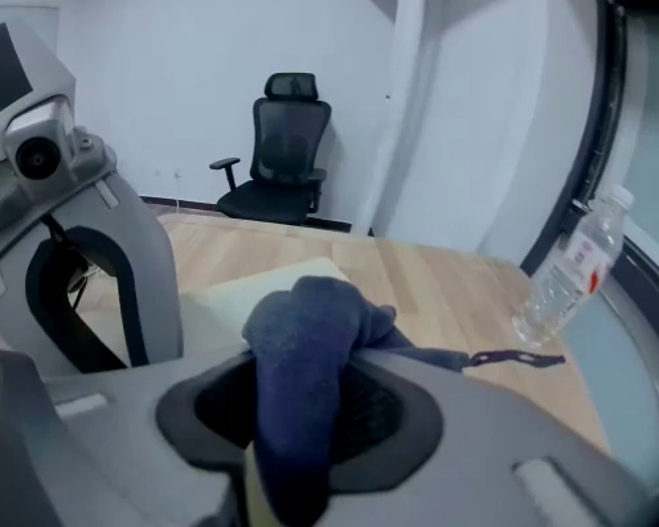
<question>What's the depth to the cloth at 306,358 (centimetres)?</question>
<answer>7.0</answer>
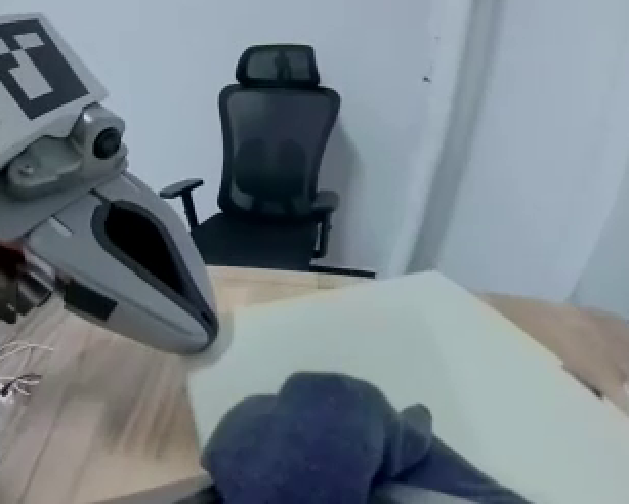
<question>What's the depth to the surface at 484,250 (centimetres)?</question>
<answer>101.7</answer>
